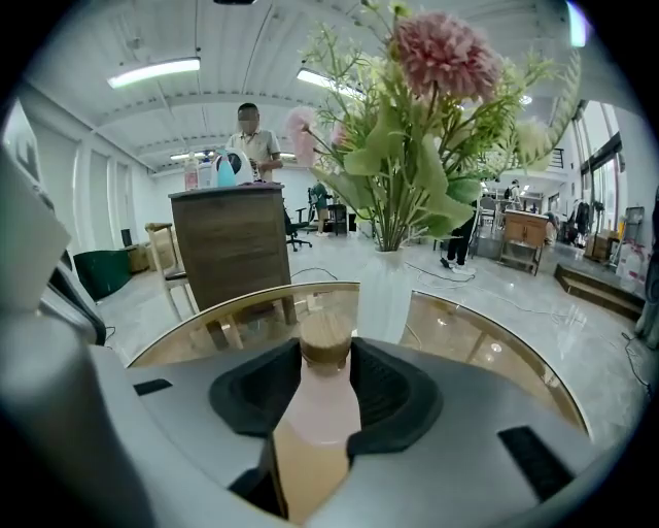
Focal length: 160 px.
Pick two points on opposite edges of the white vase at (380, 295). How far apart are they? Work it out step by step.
Actual size ≈ 5.6 cm
Edges: (358, 294), (410, 297)
Apparent size = √((410 − 358)² + (297 − 294)²) = 52 px
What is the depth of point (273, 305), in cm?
32.7
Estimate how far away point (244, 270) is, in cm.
64.2
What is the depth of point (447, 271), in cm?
139.7
